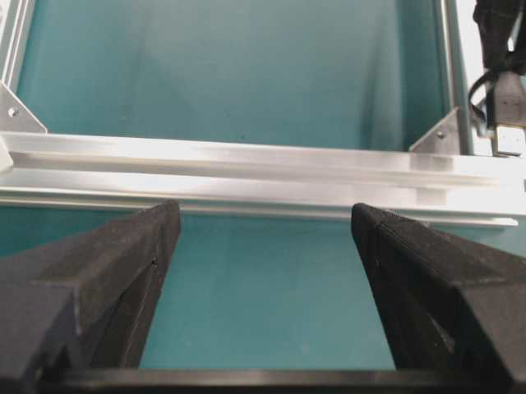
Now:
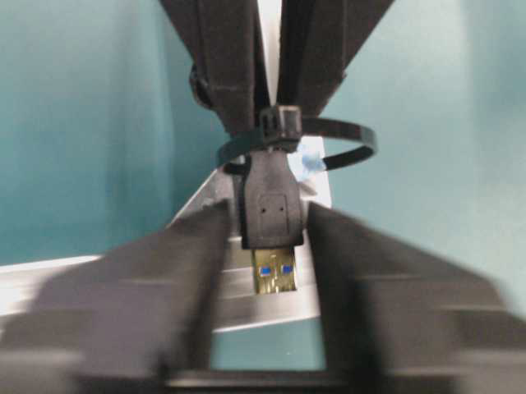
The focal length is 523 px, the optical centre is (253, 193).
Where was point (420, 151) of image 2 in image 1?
out of view
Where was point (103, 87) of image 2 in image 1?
[363, 68]
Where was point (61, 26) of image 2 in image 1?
[339, 29]
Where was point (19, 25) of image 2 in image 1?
[314, 25]
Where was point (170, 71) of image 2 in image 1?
[407, 63]
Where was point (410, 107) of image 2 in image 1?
out of view
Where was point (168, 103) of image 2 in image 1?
[404, 83]
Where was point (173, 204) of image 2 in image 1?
[404, 145]
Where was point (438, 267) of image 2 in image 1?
on the gripper
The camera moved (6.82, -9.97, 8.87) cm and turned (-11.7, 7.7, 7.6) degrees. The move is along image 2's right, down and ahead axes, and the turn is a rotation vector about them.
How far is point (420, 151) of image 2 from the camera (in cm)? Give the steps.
Same point in image 1: out of view, so can't triangulate
Depth by eye: about 22.0 cm
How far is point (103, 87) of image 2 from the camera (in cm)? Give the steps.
Same point in image 1: (363, 68)
Lens distortion: small
Corrected for the turn = (363, 68) rotated by (11.7, -7.7, -7.6) degrees = (271, -59)
Shift in x = 271 - 103 = 168 px
Pixels from centre = 271 - 253 = 18 px
Depth = (focal length * move right - pixels from centre * move ahead) / shift = (523 * 6.82 - 18 * 8.87) / 168 = (3566.86 - 159.66) / 168 = 3407.2 / 168 = 20.3 cm
